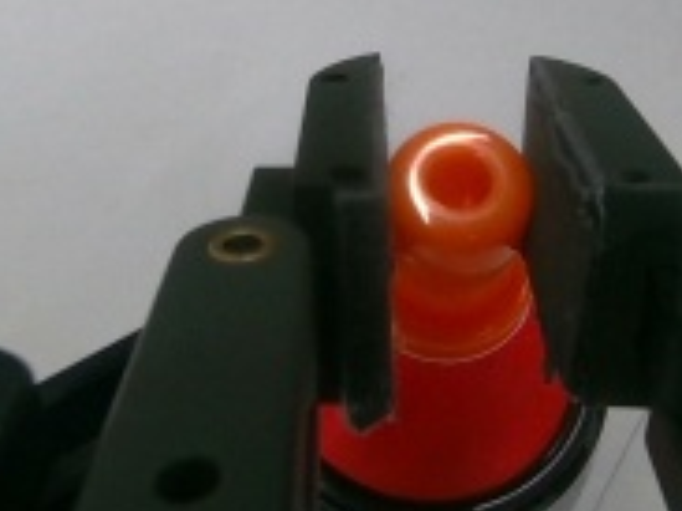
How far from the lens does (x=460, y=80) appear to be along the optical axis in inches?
7.84

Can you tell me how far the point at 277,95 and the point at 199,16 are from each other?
0.109 feet

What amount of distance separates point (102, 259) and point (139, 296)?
0.01 meters

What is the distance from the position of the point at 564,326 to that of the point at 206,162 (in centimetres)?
11.5

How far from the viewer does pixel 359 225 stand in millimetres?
79

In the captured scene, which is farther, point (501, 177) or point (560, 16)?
point (560, 16)

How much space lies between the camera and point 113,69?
0.20 m

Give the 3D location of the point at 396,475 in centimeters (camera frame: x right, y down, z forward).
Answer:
(1.0, 3.7, 13.8)

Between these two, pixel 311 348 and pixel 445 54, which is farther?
pixel 445 54

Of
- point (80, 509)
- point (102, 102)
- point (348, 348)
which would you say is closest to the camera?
point (80, 509)

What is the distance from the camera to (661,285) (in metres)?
0.08

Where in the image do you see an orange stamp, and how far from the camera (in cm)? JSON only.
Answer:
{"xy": [452, 318], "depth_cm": 10.4}

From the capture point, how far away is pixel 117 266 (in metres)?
0.17

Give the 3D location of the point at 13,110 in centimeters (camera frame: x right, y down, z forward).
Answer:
(-7.5, -3.4, 19.0)

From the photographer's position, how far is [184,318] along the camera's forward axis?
0.07 meters

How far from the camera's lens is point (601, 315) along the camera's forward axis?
0.271 feet

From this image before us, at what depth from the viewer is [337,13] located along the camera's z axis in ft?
0.69

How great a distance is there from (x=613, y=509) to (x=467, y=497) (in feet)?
0.10
